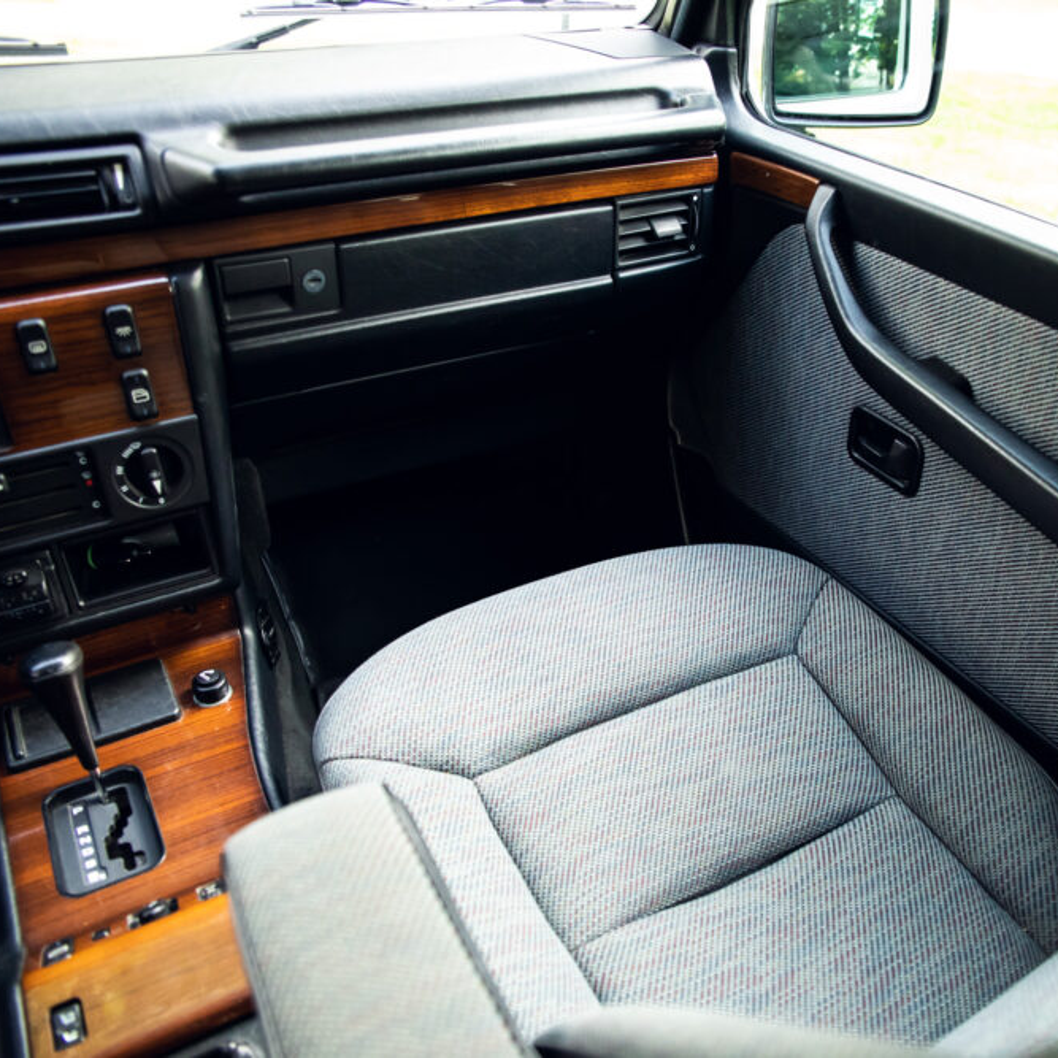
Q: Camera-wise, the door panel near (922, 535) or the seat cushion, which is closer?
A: the seat cushion
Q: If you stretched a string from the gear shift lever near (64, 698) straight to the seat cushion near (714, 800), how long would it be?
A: Looks like 0.448 m.
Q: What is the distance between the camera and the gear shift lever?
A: 0.926 m or so.
